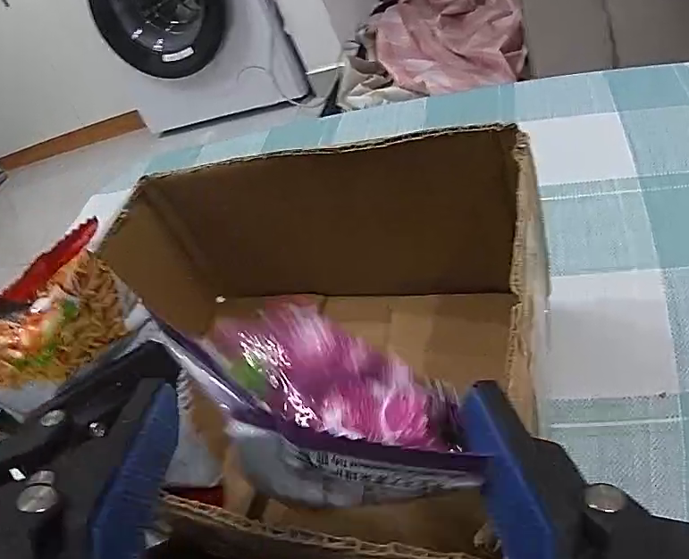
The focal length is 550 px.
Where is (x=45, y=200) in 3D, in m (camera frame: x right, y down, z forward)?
(-1.320, -0.340, 2.151)

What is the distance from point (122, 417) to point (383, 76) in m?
1.581

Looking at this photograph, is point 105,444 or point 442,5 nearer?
point 105,444

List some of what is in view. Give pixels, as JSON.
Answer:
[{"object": "purple snack bag", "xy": [330, 387]}]

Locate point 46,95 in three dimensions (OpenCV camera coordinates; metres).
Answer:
(-1.416, -0.865, 2.227)

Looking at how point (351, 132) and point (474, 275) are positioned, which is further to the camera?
point (351, 132)

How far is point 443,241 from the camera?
26.6 centimetres

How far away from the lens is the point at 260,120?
1.866 meters

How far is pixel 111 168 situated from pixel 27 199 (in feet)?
1.854

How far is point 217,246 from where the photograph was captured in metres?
0.311

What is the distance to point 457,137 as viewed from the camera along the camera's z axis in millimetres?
218

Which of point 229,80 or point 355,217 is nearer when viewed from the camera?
point 355,217

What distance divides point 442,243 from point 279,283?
0.105 meters

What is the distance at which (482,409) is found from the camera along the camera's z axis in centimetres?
10.9

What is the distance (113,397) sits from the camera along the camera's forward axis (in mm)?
122

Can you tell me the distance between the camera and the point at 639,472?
0.203 meters

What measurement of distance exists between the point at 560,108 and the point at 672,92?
0.099 m

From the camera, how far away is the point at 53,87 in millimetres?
2185
